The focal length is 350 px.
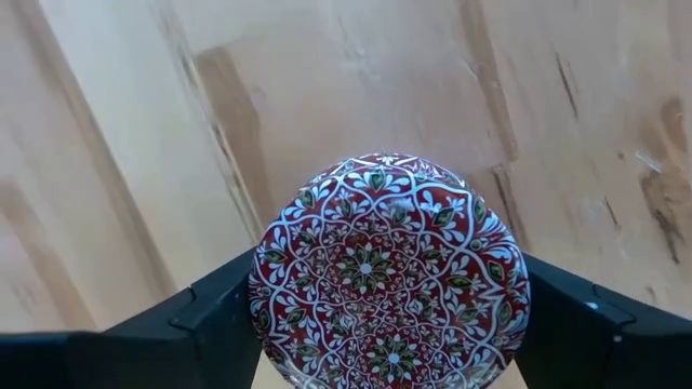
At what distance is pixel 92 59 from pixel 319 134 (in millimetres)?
84

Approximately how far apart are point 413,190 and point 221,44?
0.083m

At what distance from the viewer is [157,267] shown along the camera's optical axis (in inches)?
5.39

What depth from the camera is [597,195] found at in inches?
4.20

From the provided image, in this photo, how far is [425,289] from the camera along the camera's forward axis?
7.6 cm

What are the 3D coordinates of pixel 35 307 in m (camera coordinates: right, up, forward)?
(-0.138, -0.049, 0.151)

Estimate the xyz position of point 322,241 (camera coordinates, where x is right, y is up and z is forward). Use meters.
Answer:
(-0.007, -0.010, 0.077)

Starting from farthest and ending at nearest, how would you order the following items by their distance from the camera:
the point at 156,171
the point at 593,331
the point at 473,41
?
the point at 156,171, the point at 473,41, the point at 593,331

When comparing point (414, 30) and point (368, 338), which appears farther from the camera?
point (414, 30)

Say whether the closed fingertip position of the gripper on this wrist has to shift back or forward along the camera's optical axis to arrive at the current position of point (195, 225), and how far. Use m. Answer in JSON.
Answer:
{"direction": "forward", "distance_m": 0.021}

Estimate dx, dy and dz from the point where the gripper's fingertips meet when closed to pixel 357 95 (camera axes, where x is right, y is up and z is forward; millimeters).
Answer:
(-9, 50, 1)

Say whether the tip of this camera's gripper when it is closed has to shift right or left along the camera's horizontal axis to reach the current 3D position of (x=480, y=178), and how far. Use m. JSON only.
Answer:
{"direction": "right", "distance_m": 0.029}

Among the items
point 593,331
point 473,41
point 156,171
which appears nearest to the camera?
point 593,331

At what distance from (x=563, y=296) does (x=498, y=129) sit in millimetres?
54

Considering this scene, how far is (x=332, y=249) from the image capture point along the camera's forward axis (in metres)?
0.077

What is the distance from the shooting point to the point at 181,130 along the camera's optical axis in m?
0.122

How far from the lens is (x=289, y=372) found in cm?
8.2

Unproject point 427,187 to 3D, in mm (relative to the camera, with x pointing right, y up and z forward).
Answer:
(16, 2, 74)

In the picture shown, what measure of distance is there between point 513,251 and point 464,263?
0.034ft

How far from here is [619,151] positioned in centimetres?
10.3

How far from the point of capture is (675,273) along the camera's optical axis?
109mm

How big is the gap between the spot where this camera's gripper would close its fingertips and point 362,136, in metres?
0.038

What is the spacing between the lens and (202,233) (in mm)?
130

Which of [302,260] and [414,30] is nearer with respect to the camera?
[302,260]

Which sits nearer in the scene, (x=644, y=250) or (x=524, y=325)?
(x=524, y=325)

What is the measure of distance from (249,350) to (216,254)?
0.058 meters

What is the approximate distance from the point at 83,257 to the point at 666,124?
0.208 metres
